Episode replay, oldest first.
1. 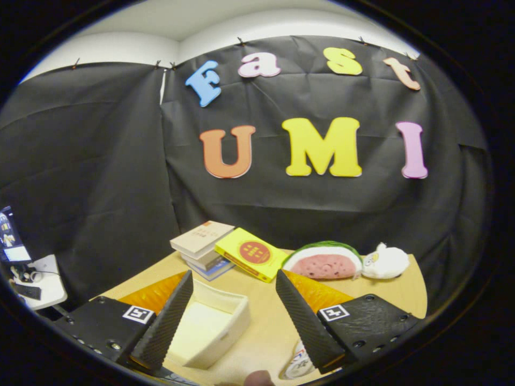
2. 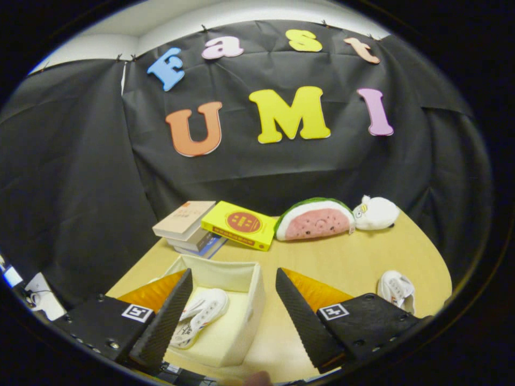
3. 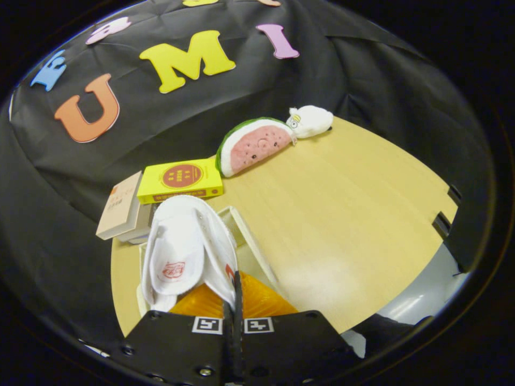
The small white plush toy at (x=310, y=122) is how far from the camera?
0.564 m
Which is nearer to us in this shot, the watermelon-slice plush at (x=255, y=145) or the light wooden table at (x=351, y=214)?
the light wooden table
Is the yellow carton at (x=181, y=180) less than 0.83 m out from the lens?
yes
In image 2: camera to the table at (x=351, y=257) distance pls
0.463 m
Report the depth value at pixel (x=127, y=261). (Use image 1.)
0.766 m
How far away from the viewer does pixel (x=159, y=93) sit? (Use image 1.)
0.871 m
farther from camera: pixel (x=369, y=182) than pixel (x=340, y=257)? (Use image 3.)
yes
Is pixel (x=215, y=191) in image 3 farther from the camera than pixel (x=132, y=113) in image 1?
no
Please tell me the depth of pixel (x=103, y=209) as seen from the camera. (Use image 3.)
0.635 m
